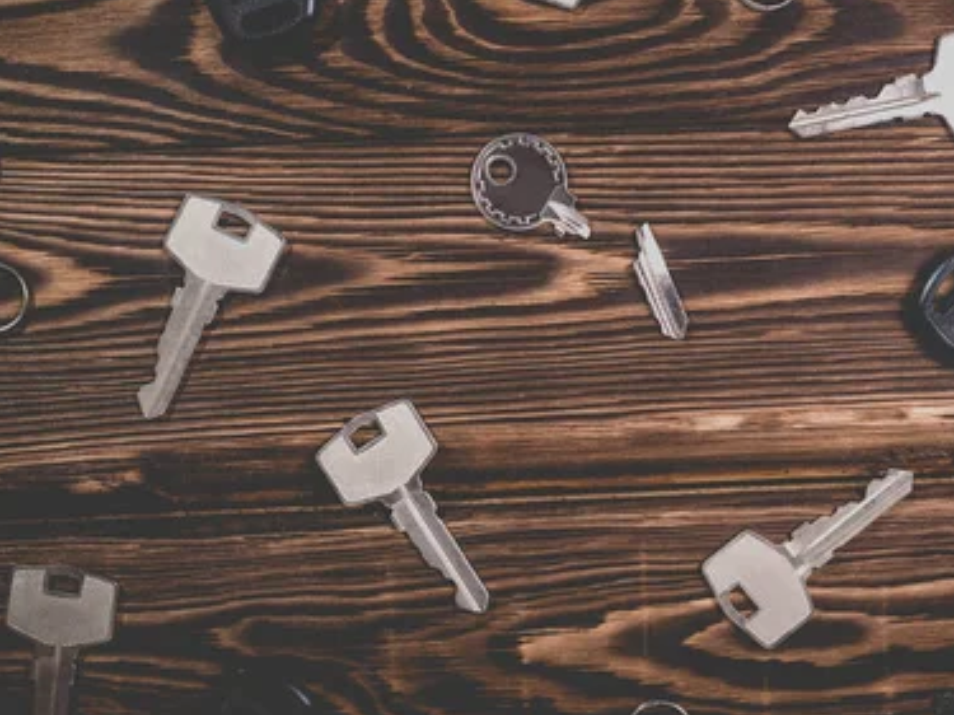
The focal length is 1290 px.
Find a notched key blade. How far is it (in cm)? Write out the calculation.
Pixel: (866, 110)
Endpoints: (789, 128), (929, 95)
Span in the image = √((929 − 789)² + (128 − 95)²) = 144 px
Real span ≈ 4.0 cm
Depth = focal length × real span / span in the image = 1290 × 4.0 / 144 = 35.8 cm
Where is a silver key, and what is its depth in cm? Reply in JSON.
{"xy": [940, 92], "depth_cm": 35.8}
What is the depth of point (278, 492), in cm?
37.1
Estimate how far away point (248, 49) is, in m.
0.37
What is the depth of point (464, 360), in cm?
36.8
